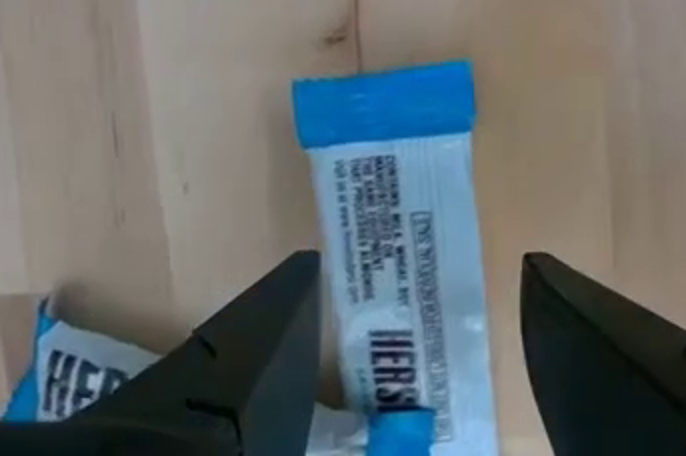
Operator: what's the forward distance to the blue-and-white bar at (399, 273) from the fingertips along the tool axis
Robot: roughly 0.5in
